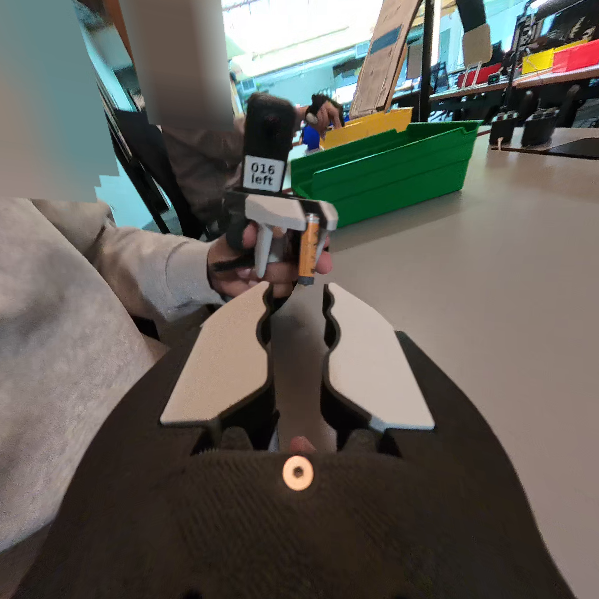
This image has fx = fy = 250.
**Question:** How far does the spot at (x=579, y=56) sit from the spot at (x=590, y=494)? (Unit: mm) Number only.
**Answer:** 2470

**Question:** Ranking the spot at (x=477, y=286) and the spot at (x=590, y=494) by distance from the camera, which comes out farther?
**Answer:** spot at (x=477, y=286)

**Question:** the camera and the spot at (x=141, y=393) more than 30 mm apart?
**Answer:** Yep.

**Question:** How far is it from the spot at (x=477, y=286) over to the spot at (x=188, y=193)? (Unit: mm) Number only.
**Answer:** 1150

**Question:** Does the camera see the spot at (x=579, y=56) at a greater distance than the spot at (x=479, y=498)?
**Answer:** Yep.

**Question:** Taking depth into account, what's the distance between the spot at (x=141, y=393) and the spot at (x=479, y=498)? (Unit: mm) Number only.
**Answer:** 84

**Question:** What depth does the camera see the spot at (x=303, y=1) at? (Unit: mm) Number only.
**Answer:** 4589

